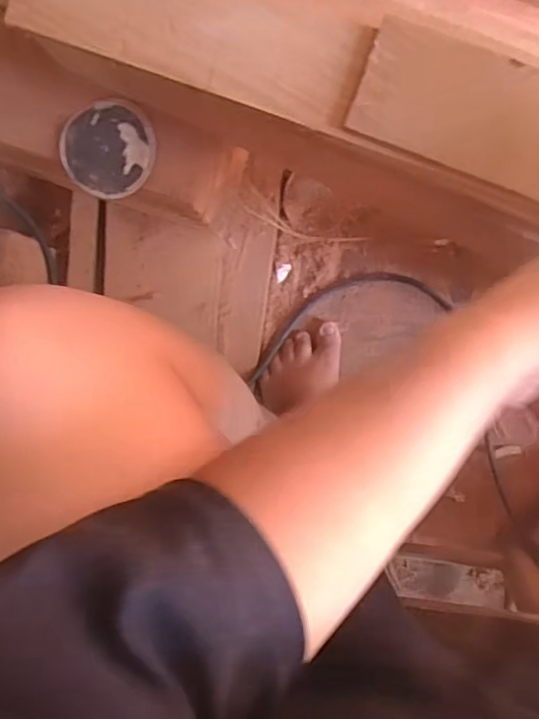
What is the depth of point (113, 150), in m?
0.577
